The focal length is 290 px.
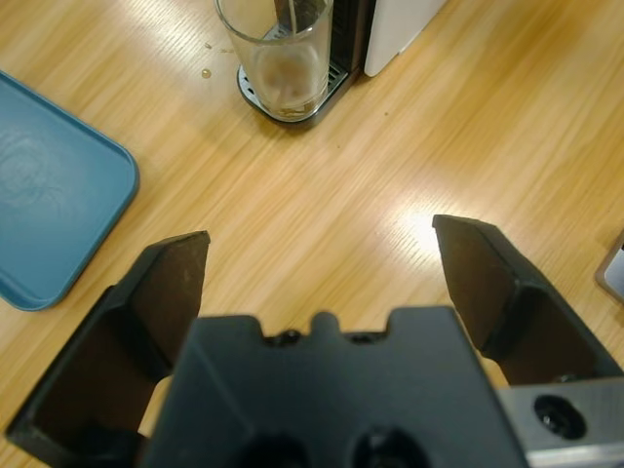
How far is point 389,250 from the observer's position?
10.35 inches

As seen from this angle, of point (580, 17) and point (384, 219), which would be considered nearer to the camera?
point (384, 219)

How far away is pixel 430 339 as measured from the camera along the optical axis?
0.052 meters

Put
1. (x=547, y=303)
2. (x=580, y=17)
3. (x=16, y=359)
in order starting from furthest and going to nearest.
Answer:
(x=580, y=17), (x=16, y=359), (x=547, y=303)

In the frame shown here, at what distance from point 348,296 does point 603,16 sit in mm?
407

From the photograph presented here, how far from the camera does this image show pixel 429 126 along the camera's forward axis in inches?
10.84

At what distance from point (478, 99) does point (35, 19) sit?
1.555 ft

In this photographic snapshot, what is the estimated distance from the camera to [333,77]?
10.04 inches

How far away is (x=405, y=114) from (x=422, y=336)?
0.276 meters

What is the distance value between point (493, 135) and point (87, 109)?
1.293ft

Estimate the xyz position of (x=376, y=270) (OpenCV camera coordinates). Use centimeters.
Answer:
(5.3, 1.6, 26.1)

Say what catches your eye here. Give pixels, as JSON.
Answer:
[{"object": "glass", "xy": [284, 54]}]

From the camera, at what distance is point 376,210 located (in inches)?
10.51

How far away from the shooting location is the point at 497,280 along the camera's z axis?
0.261ft

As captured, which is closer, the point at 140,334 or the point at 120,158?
the point at 140,334

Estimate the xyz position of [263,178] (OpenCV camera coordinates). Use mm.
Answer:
(-51, -69, 271)

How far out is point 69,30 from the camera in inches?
11.40

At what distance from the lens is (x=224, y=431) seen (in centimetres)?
4.1
